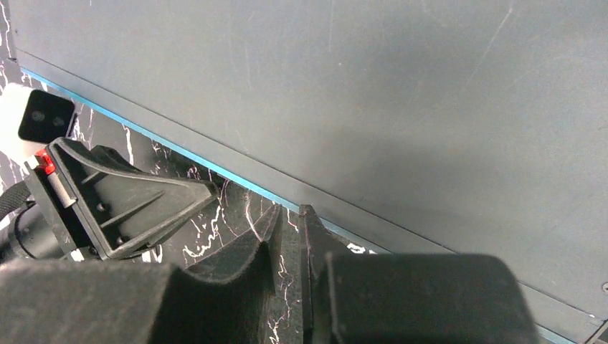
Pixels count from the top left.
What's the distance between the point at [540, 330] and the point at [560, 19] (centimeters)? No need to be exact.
about 13 cm

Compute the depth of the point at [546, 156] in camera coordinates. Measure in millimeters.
about 117 mm

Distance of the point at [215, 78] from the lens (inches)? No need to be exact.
about 7 in

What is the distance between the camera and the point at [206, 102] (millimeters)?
about 189 mm

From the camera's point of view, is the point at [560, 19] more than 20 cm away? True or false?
false

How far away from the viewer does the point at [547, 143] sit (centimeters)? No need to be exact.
about 12 cm

